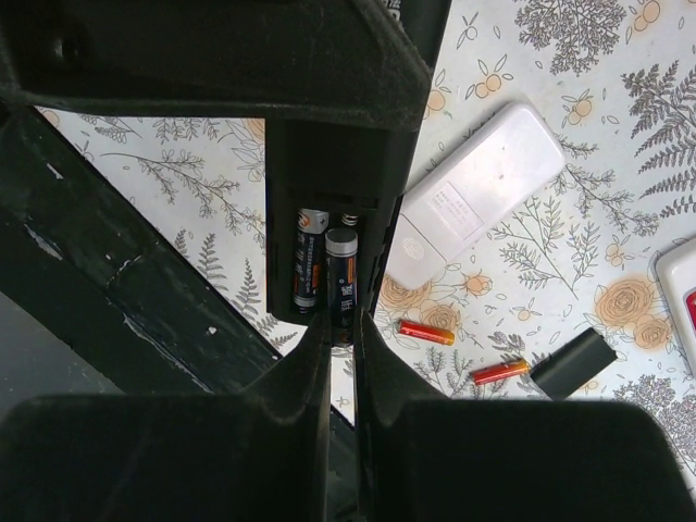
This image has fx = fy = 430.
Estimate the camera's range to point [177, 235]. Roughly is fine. The depth is 29cm.
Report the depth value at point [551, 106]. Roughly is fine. I'd say 27cm.
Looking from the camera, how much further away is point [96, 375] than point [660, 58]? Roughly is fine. About 8cm further away.
